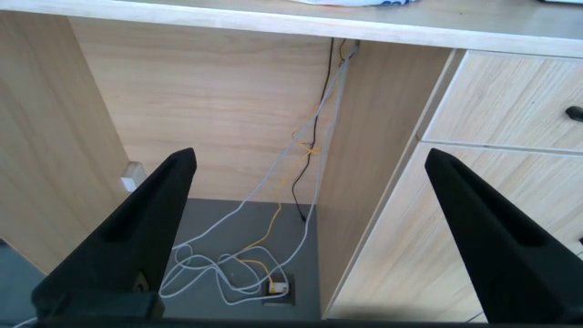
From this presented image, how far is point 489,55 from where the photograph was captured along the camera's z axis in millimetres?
294

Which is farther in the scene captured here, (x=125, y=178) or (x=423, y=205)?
(x=125, y=178)

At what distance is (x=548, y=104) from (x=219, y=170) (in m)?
1.02

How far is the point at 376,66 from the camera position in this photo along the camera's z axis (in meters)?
0.62

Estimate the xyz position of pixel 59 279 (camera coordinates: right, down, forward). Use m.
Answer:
(-0.054, 0.025, 0.071)

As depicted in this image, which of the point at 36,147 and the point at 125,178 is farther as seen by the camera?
the point at 125,178

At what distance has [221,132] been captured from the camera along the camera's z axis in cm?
104.5

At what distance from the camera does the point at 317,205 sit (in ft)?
4.07

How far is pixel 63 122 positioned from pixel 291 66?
2.026ft

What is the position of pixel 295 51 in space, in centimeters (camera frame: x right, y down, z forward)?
(0.9, -32.3, 83.1)

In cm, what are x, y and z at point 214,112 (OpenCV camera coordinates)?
(-25.0, -18.7, 98.8)

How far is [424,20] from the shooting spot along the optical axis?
28.6 centimetres

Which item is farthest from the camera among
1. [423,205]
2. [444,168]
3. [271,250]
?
[271,250]

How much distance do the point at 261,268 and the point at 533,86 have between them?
0.99 metres

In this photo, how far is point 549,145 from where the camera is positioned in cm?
37.9

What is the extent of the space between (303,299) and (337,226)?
1.188 ft

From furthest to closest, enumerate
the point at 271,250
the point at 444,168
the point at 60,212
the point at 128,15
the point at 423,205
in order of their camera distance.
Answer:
1. the point at 271,250
2. the point at 60,212
3. the point at 423,205
4. the point at 128,15
5. the point at 444,168

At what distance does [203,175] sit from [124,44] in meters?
0.54

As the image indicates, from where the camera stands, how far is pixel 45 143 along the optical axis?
72.9 cm

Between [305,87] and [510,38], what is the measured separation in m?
0.66

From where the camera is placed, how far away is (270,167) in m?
1.16

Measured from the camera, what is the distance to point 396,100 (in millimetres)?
507

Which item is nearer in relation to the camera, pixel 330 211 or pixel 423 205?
pixel 423 205
